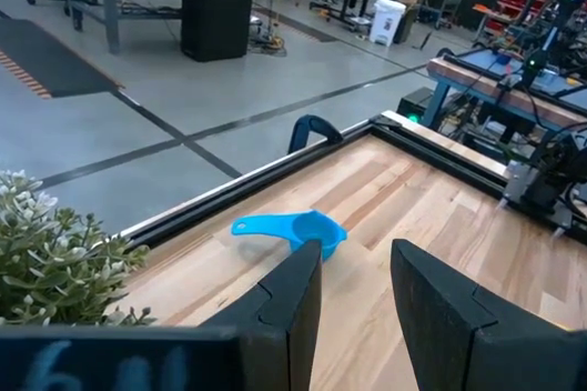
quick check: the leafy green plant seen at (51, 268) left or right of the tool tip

left

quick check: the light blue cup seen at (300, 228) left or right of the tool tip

left

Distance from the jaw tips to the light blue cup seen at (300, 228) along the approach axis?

about 31.5 centimetres

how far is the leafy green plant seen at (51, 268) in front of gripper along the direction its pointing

about 2.7 centimetres

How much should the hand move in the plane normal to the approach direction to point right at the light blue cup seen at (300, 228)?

4.7 centimetres to the left, 14.0 centimetres down

